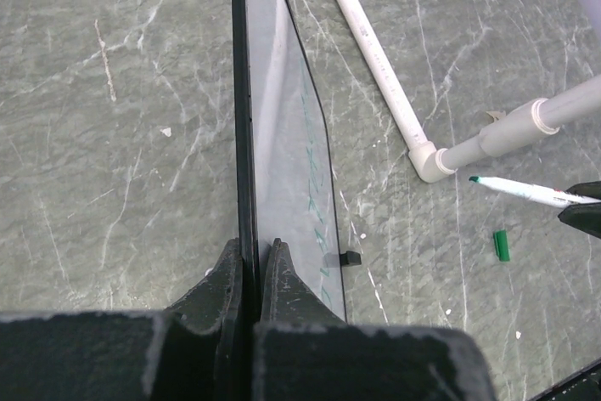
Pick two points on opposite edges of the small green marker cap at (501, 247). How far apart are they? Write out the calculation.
Physical size: about 4.1 cm
Edge pixels: (499, 230), (503, 261)
Apparent size = sqrt((503 - 499)^2 + (261 - 230)^2) = 31 px
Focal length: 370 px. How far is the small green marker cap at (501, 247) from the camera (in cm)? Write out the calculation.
Depth = focal length * physical size / apparent size = 370 * 4.1 / 31 = 48.9 cm
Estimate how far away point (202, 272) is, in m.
0.387
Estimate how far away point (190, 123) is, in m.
0.422
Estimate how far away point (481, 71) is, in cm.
56.3
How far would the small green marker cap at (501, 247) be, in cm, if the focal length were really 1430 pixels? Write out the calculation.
Depth = focal length * physical size / apparent size = 1430 * 4.1 / 31 = 189.1 cm
